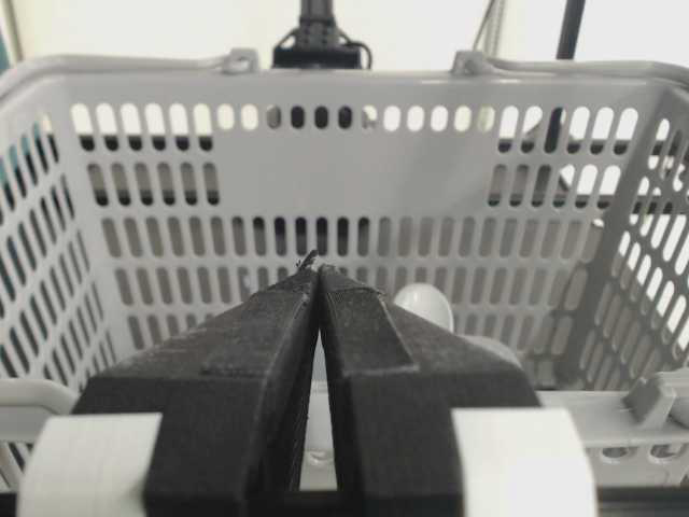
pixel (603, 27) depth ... 118.4 centimetres
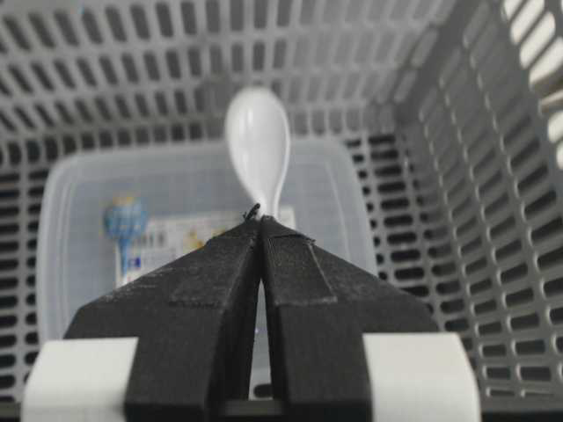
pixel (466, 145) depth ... 40.6 centimetres
